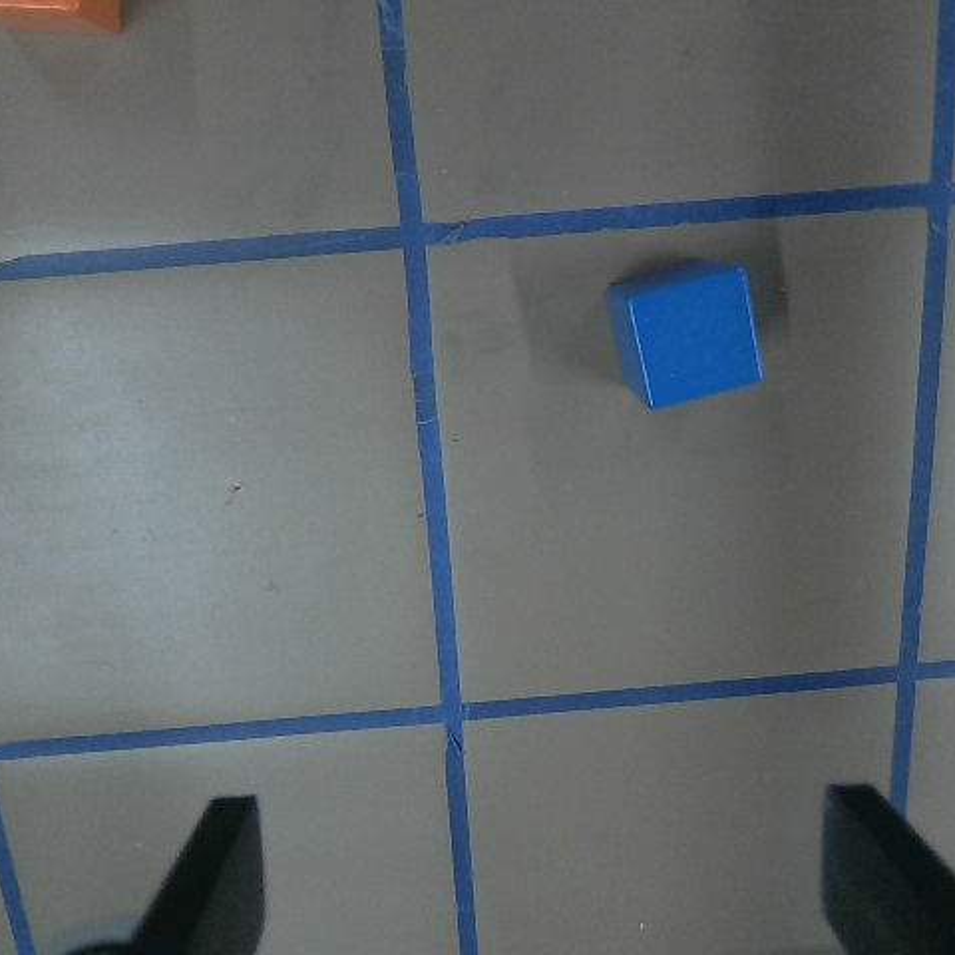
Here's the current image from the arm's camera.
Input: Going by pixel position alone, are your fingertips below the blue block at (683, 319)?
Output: Yes.
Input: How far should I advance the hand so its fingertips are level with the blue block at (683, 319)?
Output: 9.0 inches or so.
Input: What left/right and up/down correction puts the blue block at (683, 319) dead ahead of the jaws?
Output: Move the gripper 3.0 inches to the right and 3.8 inches up.
